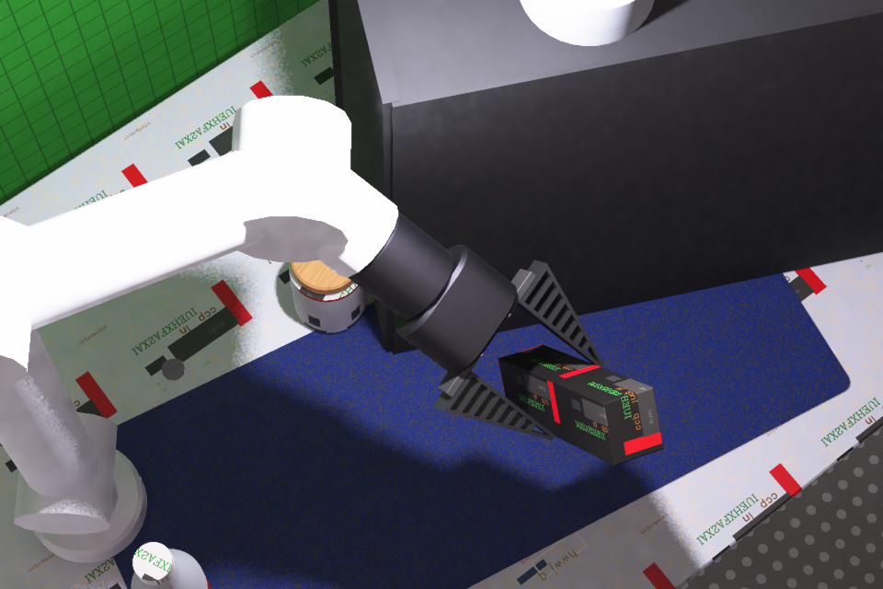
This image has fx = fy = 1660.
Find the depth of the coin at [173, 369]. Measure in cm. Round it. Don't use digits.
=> One hundred fifty-seven centimetres
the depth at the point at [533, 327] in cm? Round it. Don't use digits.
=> One hundred fifty-nine centimetres
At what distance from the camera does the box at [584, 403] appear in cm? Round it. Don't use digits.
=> One hundred fifteen centimetres
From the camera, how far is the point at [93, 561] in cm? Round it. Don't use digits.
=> One hundred forty-nine centimetres
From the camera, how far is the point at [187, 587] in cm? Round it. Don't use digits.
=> One hundred thirty-three centimetres
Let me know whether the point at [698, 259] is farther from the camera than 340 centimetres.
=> No
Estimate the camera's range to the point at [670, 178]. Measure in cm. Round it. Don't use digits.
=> One hundred thirty-three centimetres
